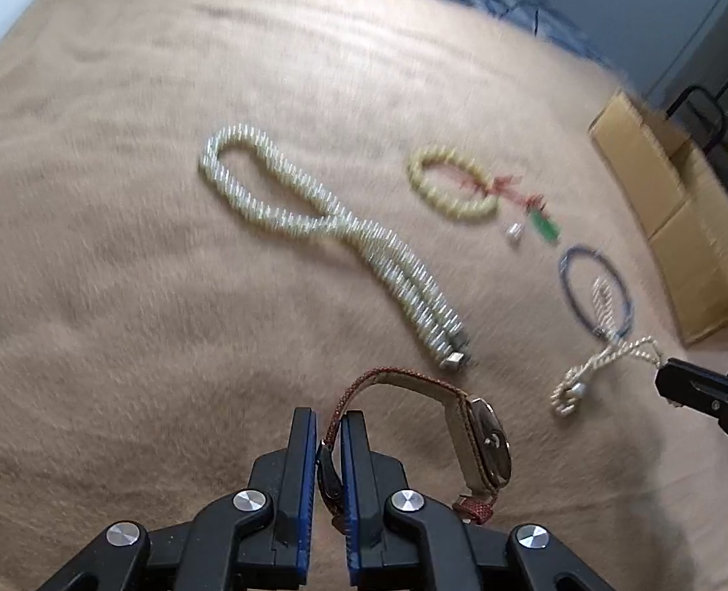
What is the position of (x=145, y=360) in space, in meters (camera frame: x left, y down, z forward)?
(0.090, 0.026, 0.149)

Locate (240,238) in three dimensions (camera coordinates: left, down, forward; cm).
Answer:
(5.9, -2.8, 18.9)

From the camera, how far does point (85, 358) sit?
0.141 meters

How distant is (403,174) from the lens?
24.2 centimetres

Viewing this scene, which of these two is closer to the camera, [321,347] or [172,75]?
[321,347]

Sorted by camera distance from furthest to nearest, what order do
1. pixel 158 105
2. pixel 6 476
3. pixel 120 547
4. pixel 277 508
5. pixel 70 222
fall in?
pixel 158 105 → pixel 70 222 → pixel 6 476 → pixel 277 508 → pixel 120 547

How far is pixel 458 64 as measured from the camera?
0.351 m

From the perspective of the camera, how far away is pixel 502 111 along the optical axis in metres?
0.327

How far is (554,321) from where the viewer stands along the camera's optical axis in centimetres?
22.2

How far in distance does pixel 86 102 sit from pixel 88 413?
0.691ft

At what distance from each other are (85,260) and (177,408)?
8.6cm

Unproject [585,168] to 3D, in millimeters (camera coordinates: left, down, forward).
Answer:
(-208, -119, 327)

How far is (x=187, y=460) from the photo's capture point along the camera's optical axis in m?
0.137

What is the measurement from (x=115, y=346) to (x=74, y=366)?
0.070 feet

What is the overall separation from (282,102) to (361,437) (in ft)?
0.745

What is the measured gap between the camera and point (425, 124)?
0.278 m

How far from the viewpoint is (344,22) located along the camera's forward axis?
0.338m

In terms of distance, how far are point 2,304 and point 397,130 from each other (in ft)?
0.848

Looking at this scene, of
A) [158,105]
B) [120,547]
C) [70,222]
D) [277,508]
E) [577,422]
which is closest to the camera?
[120,547]

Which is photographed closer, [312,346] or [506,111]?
[312,346]

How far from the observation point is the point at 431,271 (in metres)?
0.212

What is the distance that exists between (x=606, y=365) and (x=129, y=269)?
0.890ft

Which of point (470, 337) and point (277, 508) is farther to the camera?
point (470, 337)
